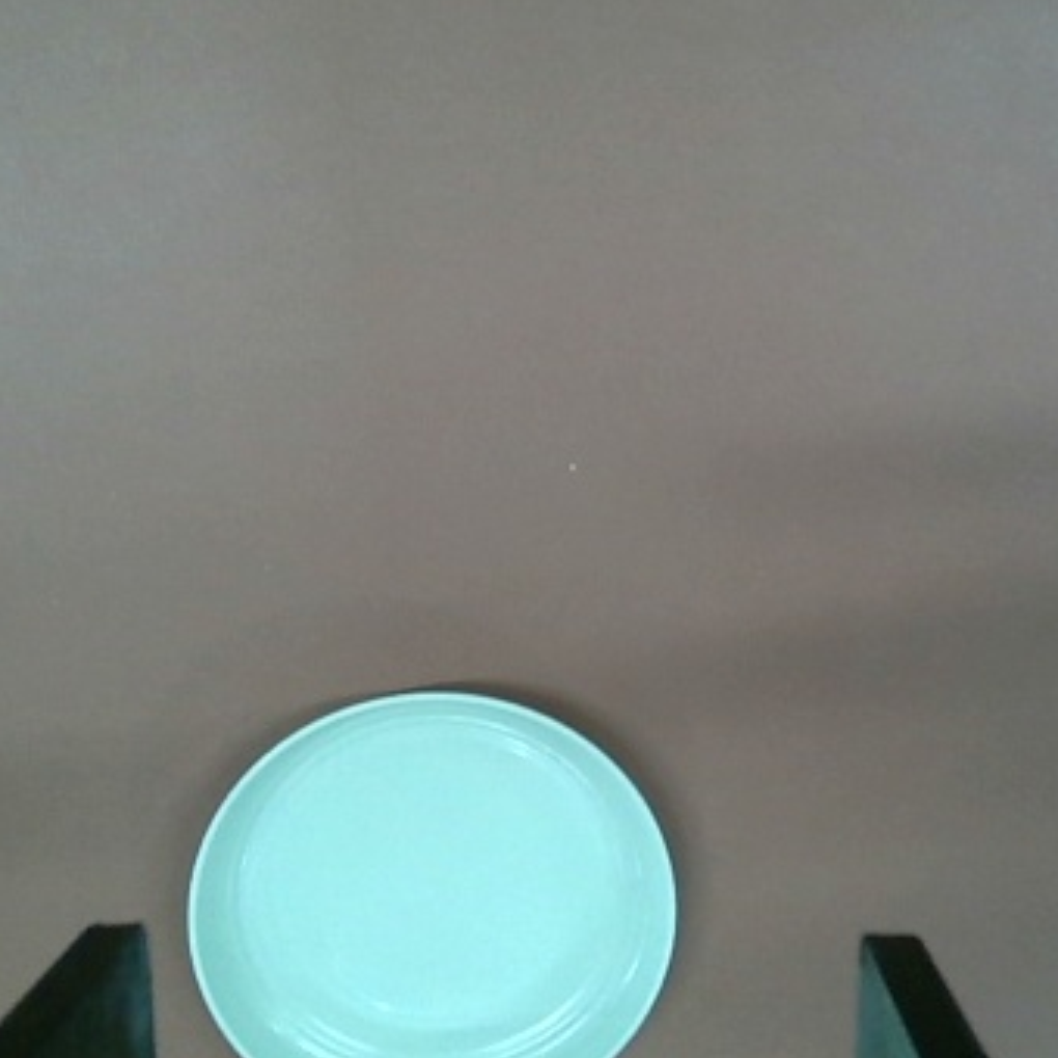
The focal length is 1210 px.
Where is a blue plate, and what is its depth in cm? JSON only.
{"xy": [434, 907], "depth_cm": 51.2}
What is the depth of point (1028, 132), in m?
0.47
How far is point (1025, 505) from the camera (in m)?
0.50
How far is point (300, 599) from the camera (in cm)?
48.6
